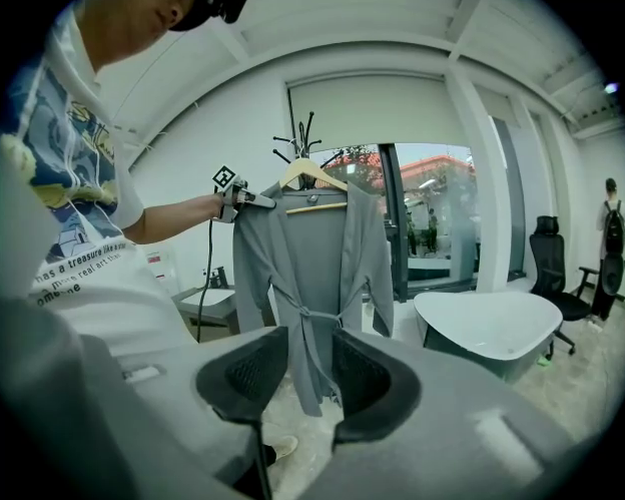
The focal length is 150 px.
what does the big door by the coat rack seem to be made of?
it looks like glass panels in a dark frame.
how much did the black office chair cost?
i can't tell the chair's price from the photo.
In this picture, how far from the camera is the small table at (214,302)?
approximately 85.5 cm
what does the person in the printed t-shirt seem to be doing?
they seem to be using a hand-held gripper to hang up or take down a grey robe.
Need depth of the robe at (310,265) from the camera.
approximately 43.9 cm
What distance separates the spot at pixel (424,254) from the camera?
approximately 118.1 cm
